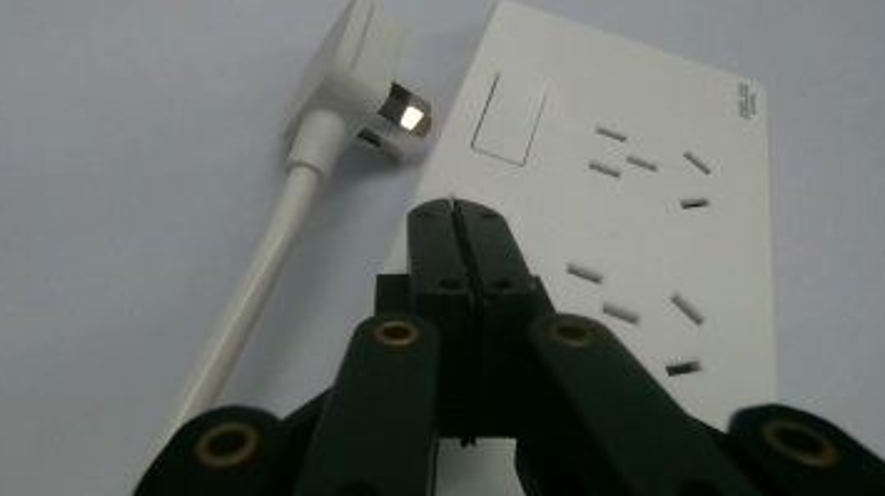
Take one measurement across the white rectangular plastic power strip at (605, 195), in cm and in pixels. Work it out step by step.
Actual span: about 8.3 cm
Endpoints: (446, 124), (769, 270)
Span in pixels = sqrt((769 - 446)^2 + (270 - 124)^2) = 354 px
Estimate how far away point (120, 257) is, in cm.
13.5
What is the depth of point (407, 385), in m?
0.061
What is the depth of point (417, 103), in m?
0.158
